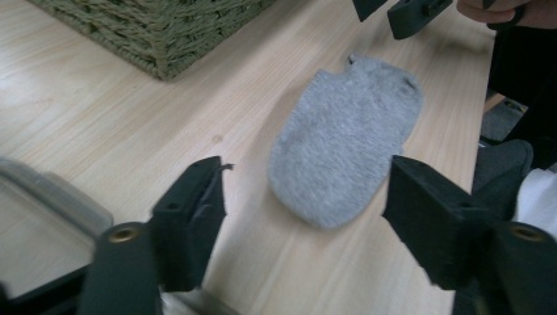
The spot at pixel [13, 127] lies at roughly 143 mm from the camera.
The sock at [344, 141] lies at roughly 185 mm from the camera.
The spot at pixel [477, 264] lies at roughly 71 mm from the camera.
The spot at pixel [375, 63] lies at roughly 231 mm from the camera.
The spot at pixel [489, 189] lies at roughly 258 mm from the camera.
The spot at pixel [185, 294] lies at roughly 120 mm from the camera.
